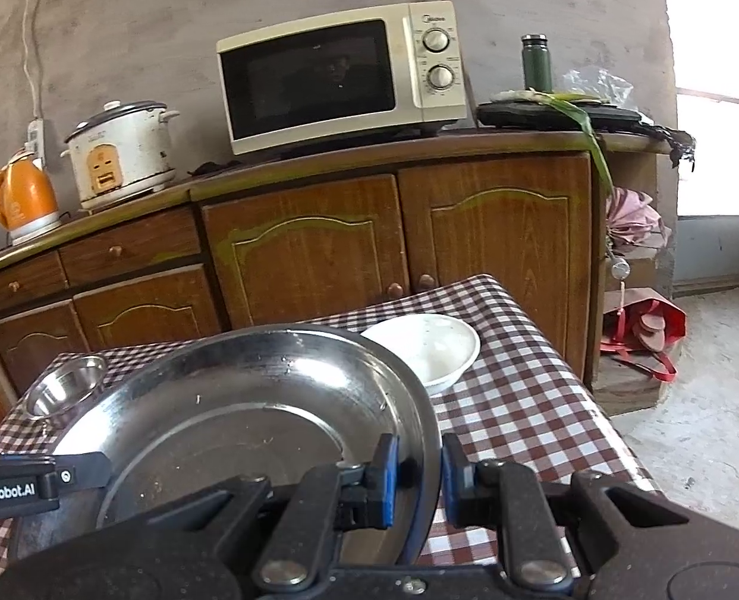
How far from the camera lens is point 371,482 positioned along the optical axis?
3.77 inches

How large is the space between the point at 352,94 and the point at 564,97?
39.8 cm

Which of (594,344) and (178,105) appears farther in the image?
(178,105)

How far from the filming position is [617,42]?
3.424 ft

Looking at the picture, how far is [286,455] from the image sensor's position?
175mm

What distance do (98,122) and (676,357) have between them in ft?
5.385

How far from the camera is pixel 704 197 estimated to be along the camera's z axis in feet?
4.594

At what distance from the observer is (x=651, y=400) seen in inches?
37.54

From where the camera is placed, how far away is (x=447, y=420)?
448 mm

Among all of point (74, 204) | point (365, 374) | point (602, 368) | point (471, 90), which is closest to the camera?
point (365, 374)

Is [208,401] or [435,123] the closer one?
[208,401]

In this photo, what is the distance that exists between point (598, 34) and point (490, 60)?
37.3 cm

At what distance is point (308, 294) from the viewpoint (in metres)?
0.848

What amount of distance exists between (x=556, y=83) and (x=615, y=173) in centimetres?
31.5

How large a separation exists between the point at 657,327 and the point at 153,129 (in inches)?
54.14

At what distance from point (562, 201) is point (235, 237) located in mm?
621

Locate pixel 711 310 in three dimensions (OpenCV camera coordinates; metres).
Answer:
(1.304, 0.014, 1.328)

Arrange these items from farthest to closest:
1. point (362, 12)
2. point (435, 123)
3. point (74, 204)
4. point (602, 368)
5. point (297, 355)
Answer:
point (74, 204) → point (602, 368) → point (435, 123) → point (362, 12) → point (297, 355)

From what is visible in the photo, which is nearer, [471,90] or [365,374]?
[365,374]

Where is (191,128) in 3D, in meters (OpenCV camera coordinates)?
(-0.540, -0.519, 1.181)

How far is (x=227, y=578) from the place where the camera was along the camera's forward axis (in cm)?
5.1

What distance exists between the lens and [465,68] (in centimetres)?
111.4

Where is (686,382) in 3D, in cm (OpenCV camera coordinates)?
(90.3, 22.3, 101.4)
